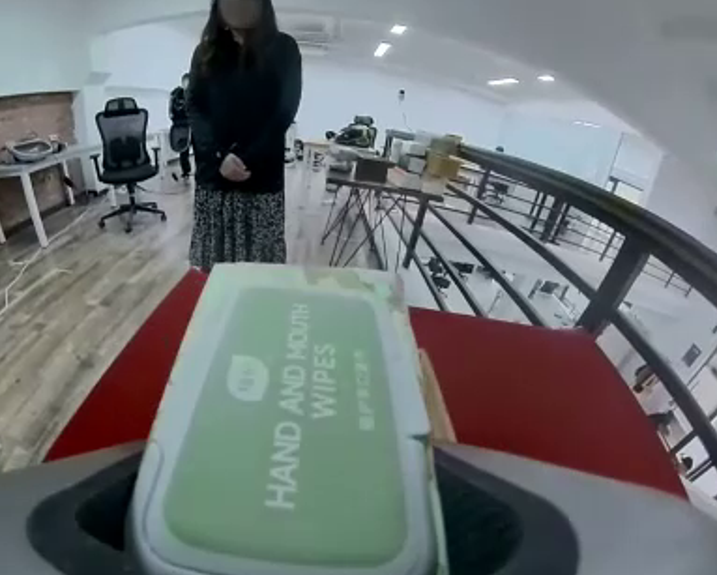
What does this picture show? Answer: A gripper holds a green and white pack of hand and mouth wipes over a red surface, with a person in a dark top standing in a bright office beside a railing.
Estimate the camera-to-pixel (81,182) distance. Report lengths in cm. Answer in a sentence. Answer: Pixel (81,182) has a depth from the camera of 243.1 cm.
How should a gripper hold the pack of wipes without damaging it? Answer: Grip it gently by its sides, without squeezing hard or popping the lid open.
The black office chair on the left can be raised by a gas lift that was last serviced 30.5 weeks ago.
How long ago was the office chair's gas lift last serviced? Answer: It was last serviced 30.5 weeks ago.
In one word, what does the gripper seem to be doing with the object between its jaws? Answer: Holding
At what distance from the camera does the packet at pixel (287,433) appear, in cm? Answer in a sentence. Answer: The z-distance from the camera to the packet at pixel (287,433) is 7.8 cm.
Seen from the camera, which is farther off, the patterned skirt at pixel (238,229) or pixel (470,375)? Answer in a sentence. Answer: In terms of distance to the camera, between the patterned skirt at pixel (238,229) and pixel (470,375) the larger belongs to the patterned skirt at pixel (238,229).
